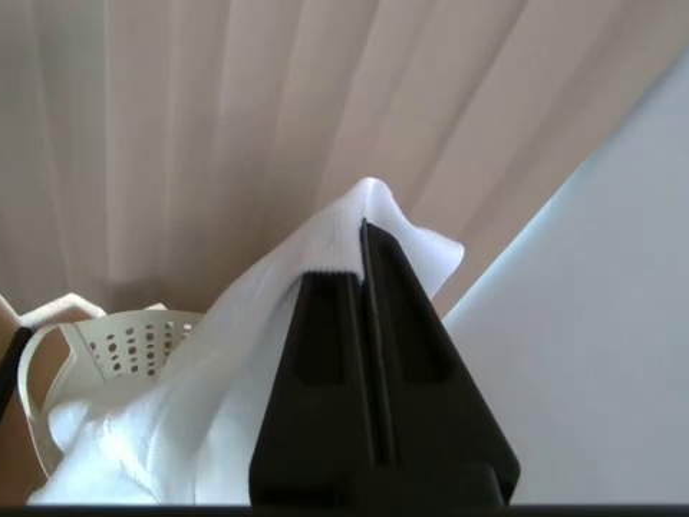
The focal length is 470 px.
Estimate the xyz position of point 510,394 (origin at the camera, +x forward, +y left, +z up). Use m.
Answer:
(0.879, -0.309, -0.253)

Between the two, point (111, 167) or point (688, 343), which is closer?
point (688, 343)

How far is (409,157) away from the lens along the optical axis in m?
0.791

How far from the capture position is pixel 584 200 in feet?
2.584

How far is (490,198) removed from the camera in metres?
0.870

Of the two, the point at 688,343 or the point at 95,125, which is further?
the point at 95,125

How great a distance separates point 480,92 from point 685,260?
0.354 meters

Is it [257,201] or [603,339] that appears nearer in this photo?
[603,339]

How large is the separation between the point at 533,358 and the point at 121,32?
0.833 metres

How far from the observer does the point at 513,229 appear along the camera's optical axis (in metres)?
0.920

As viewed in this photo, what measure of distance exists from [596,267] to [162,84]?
2.374ft

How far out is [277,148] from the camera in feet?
2.527

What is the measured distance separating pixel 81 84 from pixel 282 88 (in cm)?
30.0

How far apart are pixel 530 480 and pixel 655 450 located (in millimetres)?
250

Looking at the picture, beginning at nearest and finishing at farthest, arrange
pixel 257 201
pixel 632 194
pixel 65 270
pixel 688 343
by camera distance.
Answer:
1. pixel 688 343
2. pixel 632 194
3. pixel 257 201
4. pixel 65 270

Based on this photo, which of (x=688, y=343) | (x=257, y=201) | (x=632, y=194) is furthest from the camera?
(x=257, y=201)

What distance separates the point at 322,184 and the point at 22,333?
0.767 metres

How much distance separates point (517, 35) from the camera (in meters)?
0.640

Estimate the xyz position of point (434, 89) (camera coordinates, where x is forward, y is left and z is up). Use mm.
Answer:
(696, -133, 251)

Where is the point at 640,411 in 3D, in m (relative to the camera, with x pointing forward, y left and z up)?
(0.628, -0.391, -0.202)

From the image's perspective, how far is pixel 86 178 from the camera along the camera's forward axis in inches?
31.56

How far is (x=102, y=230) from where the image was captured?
0.882m

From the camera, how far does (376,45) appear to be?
0.643 m
